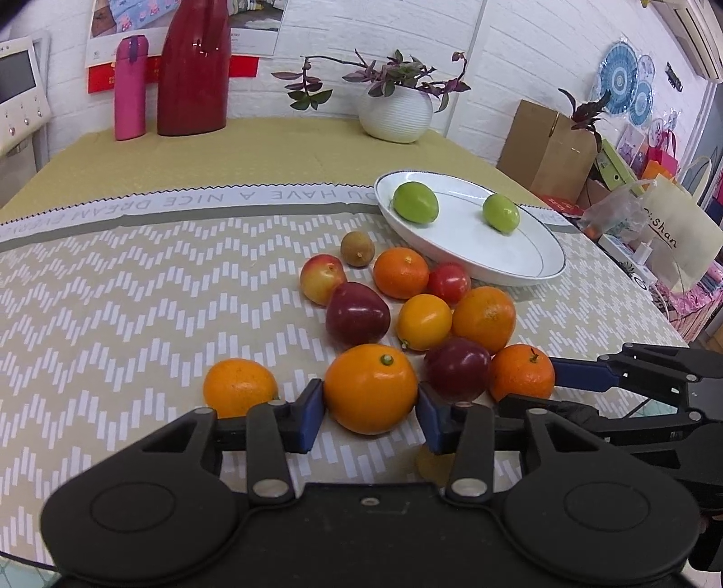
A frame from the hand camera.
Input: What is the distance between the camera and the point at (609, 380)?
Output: About 6.2 inches
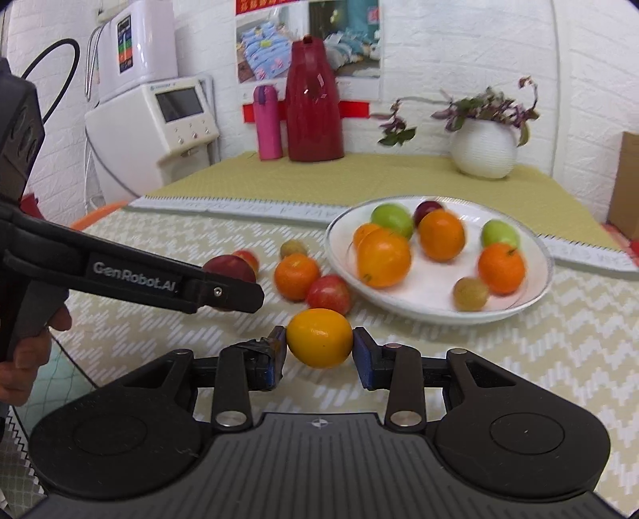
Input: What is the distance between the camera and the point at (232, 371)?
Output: About 3.0 inches
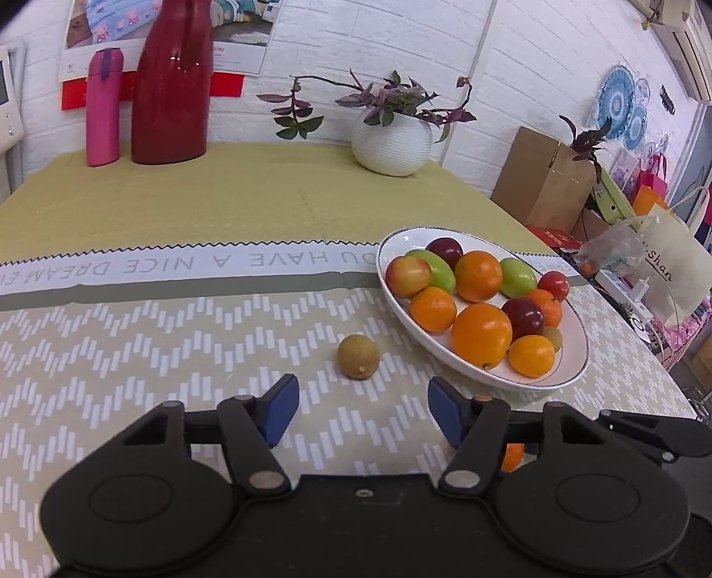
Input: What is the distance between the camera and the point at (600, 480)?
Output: About 1.9 inches
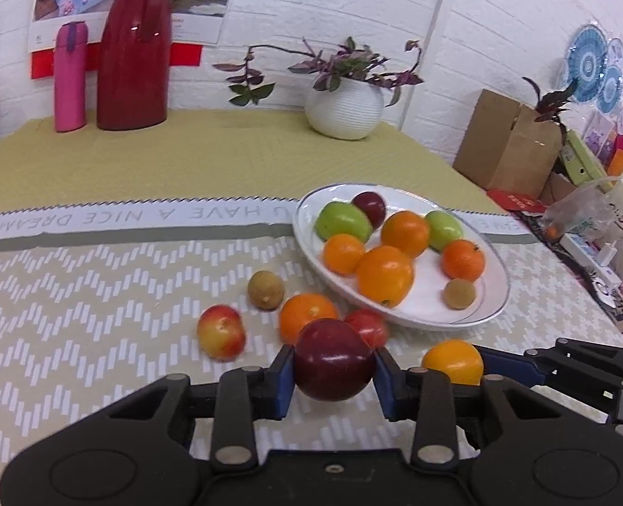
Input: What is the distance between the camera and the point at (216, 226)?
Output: About 12.0 inches
